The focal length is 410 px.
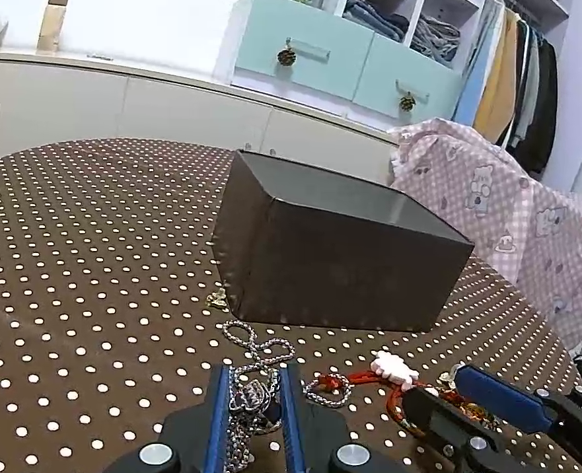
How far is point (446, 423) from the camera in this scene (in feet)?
0.48

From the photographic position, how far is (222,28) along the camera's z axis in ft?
4.27

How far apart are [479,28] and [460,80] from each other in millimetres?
219

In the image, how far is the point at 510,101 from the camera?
1.21 m

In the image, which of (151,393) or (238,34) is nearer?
(151,393)

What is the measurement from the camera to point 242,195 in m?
0.22

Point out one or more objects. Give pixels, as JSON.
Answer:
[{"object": "silver metal chain necklace", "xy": [248, 396]}]

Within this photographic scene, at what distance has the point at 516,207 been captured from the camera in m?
0.83

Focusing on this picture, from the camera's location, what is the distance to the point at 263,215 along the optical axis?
0.614 feet

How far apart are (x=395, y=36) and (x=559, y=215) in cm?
70.8

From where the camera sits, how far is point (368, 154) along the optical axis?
1.16 meters

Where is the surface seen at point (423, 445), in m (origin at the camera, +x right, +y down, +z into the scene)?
(0.063, 0.093, 0.161)

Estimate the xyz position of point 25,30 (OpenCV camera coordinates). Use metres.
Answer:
(-0.906, -0.765, 1.084)

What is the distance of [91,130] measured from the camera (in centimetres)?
91.1

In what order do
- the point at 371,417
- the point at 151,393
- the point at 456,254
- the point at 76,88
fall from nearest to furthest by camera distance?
1. the point at 151,393
2. the point at 371,417
3. the point at 456,254
4. the point at 76,88

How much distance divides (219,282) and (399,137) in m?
1.05

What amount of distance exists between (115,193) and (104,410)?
214mm

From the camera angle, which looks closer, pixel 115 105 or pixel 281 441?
pixel 281 441
